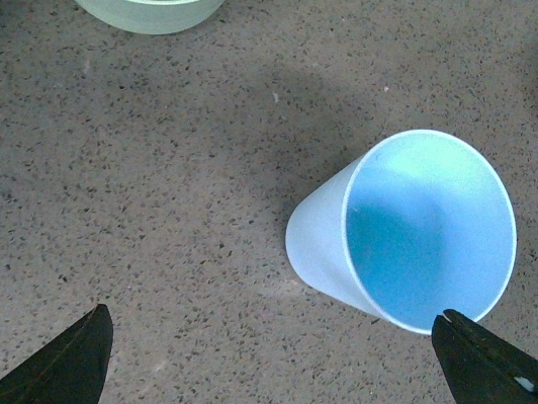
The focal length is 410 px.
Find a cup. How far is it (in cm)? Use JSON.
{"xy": [408, 236], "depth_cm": 20.3}
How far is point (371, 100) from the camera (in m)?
0.248
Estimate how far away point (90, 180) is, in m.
0.201
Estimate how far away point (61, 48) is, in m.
0.203
